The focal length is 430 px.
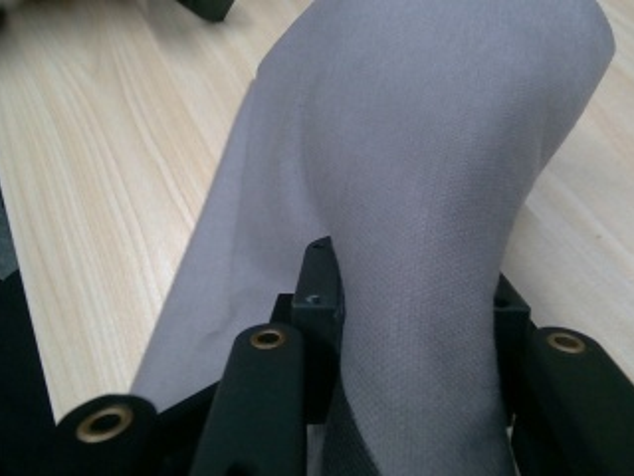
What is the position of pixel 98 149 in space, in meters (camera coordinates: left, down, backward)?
(0.116, -0.047, -0.237)

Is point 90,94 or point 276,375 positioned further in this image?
point 90,94

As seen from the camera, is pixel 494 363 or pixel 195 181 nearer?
pixel 494 363

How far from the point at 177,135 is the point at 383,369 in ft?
0.635

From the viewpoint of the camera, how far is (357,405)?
7.3 cm

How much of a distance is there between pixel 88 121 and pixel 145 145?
44 millimetres

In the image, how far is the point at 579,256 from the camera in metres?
0.161

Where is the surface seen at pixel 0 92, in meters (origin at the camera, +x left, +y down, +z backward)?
(0.191, -0.088, -0.274)

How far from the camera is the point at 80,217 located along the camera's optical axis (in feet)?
0.726

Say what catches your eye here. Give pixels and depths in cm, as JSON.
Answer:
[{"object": "cloth", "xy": [424, 217], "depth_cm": 7.5}]

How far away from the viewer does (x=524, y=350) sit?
6.9 centimetres

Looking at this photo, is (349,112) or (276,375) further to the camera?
(349,112)

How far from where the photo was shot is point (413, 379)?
7.0 centimetres

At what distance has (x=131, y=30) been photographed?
27.2 cm

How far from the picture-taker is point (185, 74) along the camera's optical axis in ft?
0.810

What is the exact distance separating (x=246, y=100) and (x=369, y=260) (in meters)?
0.166

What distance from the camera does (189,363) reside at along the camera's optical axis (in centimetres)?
17.4

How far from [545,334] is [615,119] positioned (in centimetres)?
16.0
